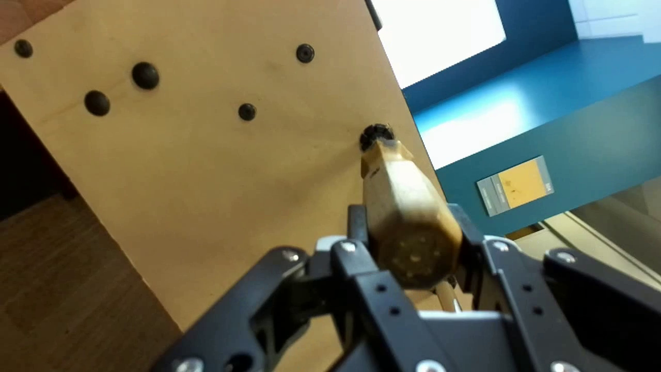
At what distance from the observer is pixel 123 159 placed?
334 mm

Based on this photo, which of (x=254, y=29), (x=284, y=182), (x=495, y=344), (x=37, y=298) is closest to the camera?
(x=495, y=344)

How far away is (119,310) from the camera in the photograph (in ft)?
3.482

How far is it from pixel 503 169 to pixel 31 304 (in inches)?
77.20

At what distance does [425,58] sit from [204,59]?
330.6cm

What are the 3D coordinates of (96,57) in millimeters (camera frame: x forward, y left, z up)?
(307, 192, 105)

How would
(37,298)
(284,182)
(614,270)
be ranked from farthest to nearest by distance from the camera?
1. (37,298)
2. (284,182)
3. (614,270)

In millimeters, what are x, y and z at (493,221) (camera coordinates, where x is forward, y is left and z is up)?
(2091, -885, -194)

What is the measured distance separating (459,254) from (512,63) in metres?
3.396

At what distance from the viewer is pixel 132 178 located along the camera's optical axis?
13.36 inches

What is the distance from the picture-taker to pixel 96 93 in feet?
1.033

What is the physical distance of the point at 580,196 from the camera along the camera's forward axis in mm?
1968

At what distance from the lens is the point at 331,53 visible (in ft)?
0.975

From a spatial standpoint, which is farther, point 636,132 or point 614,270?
point 636,132

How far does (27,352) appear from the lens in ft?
2.718

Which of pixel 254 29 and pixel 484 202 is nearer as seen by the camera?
pixel 254 29

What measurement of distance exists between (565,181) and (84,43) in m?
2.149

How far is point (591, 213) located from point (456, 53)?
1.753 meters

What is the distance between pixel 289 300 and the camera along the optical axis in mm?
113

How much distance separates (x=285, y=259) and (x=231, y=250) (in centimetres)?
26.0

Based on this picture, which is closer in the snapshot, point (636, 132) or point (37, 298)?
point (37, 298)

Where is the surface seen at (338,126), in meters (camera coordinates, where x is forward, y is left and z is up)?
(0.316, -0.004, 0.051)

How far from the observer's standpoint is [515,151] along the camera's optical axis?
1.929 meters
